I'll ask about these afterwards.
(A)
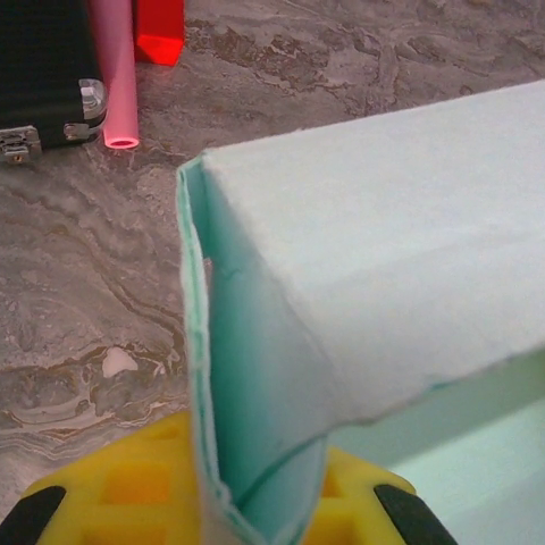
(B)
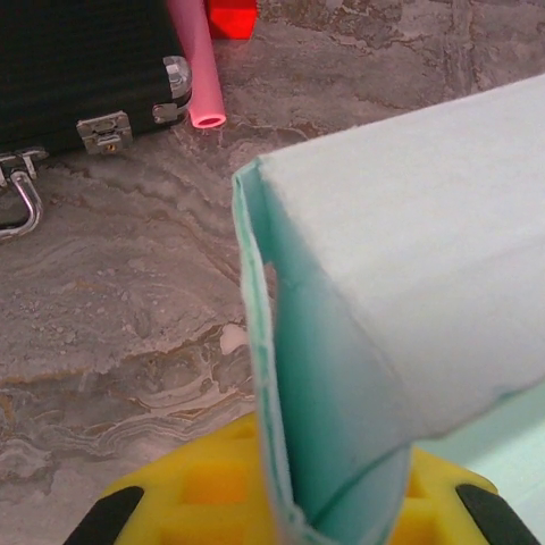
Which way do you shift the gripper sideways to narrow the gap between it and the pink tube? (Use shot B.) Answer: left
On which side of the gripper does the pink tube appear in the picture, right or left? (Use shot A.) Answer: left
